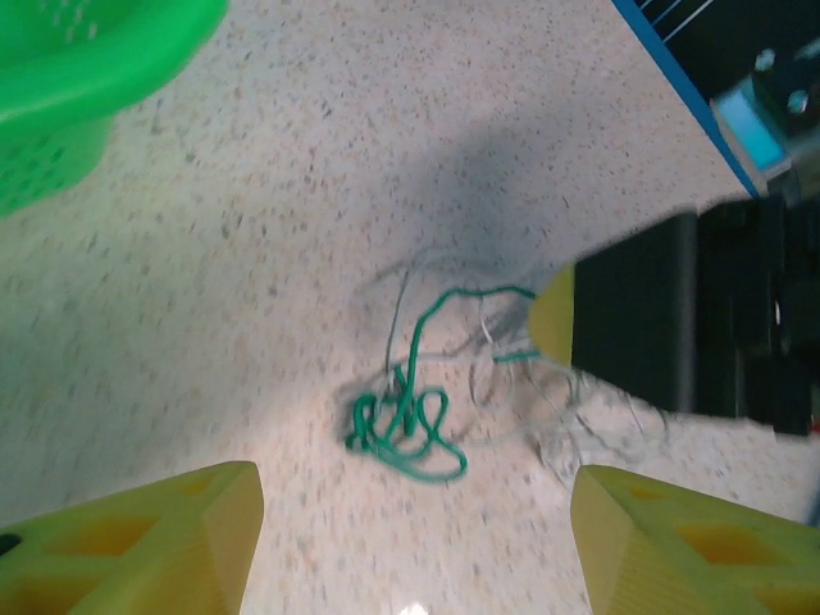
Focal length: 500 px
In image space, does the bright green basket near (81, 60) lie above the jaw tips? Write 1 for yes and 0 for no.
1.
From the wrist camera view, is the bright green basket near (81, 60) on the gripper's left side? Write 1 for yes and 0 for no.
1
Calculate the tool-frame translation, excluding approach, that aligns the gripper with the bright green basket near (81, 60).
Left by 7.2 centimetres; up by 7.2 centimetres.
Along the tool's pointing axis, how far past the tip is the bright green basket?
~4.9 centimetres.
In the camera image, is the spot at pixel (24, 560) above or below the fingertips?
Below.
